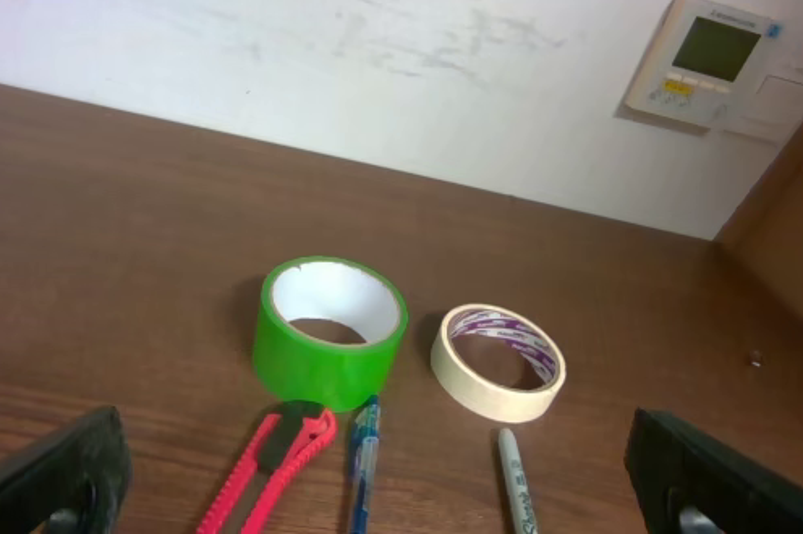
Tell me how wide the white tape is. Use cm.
8.3 centimetres
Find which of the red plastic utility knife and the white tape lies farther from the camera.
the white tape
